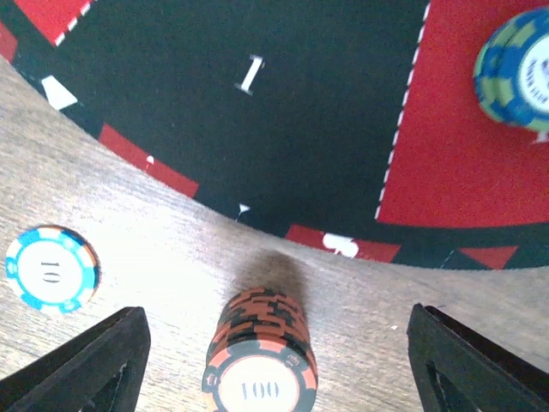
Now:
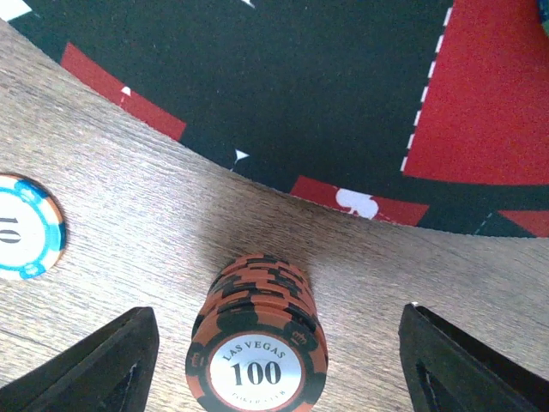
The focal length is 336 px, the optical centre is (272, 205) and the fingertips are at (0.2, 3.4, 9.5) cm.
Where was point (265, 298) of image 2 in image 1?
[265, 328]
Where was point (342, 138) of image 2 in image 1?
[326, 193]
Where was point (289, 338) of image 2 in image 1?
[285, 361]
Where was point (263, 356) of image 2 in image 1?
[265, 376]
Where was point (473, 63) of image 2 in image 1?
[428, 133]
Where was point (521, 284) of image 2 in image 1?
[484, 309]
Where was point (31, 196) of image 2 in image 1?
[71, 244]
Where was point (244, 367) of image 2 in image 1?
[249, 385]
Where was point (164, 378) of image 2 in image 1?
[180, 397]
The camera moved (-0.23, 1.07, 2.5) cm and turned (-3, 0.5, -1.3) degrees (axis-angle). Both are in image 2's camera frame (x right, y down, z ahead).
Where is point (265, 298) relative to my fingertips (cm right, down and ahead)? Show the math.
Match in image 1: (265, 328)
Lens distortion: small, but there's too little parallax to triangulate reliably
Estimated depth ≈ 9.3 cm
Right of the camera = (x − centre x) × depth ÷ focal length = (265 − 272) × 9.3 ÷ 336 = -0.2 cm
Down from the camera = (y − centre y) × depth ÷ focal length = (298 − 205) × 9.3 ÷ 336 = 2.6 cm
Offset = (right, down, depth) − fingertips = (-0.2, 2.6, 9.3) − (0.2, 3.4, 9.5) = (-0.4, -0.8, -0.2) cm
Is that point where the fingertips would close? yes
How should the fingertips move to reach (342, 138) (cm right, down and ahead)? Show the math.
Match in image 1: (326, 193)
Lens distortion: small
Without the rotation = (326, 193) rotated by (3, -0.5, 1.3) degrees = (324, 177)
Disparity in y = 177 − 138 = 39 px
Pixels from centre = 177 − 205 = -28 px
Depth = (focal length × move down − pixels from centre × move ahead) ÷ disparity = (336 × 1.07 − (-28) × 2.5) ÷ 39 = (359.52 − (-70)) ÷ 39 = 429.52 ÷ 39 = 11.0 cm
Right of the camera = (x − centre x) × depth ÷ focal length = (342 − 272) × 11.0 ÷ 336 = 2.3 cm
Down from the camera = (y − centre y) × depth ÷ focal length = (138 − 205) × 11.0 ÷ 336 = -2.2 cm
Offset = (right, down, depth) − fingertips = (2.3, -2.2, 11.0) − (0.2, 3.4, 9.5) = (2.1, -5.6, 1.5) cm
Is that point where the fingertips would close? no
